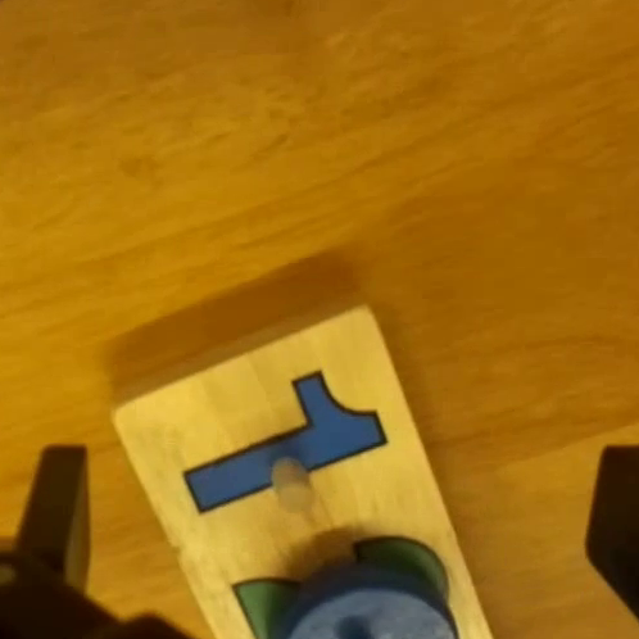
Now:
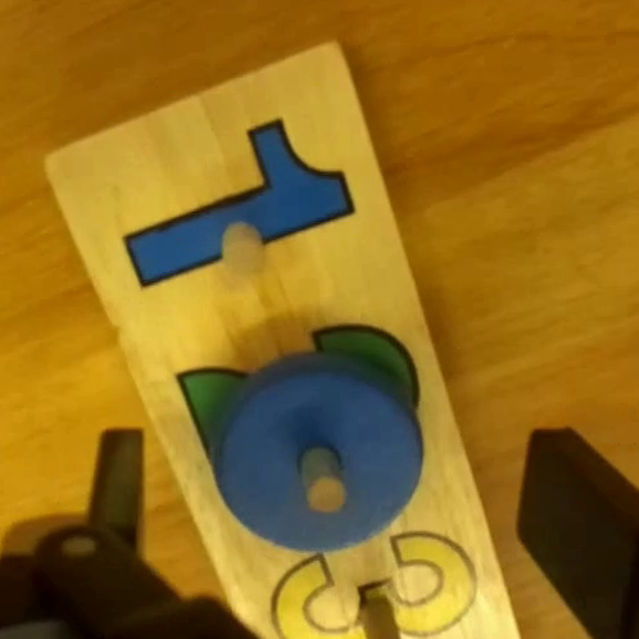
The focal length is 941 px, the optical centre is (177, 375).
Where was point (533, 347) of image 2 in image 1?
[575, 587]
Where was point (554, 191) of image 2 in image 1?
hidden
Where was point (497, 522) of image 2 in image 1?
out of view
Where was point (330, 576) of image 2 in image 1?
out of view
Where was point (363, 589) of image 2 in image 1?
out of view
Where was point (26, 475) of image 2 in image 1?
out of view
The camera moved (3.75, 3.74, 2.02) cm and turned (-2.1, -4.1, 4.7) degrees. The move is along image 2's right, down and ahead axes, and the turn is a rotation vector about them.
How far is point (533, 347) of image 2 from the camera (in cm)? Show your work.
In image 1: (575, 587)
Lens distortion: small
With the camera's turn undone = (575, 587) rotated by (2.1, 4.1, -4.7) degrees = (669, 521)
Shift in y = 521 - 347 = 174 px
Pixels from centre = 521 - 375 = 146 px
Depth = (focal length * move down - pixels from centre * move ahead) / shift = (941 * 3.74 - 146 * 2.02) / 174 = (3519.34 - 294.92) / 174 = 3224.42 / 174 = 18.5 cm
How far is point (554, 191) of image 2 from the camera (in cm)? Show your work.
In image 1: hidden, so can't triangulate
Estimated depth ≈ 17.3 cm
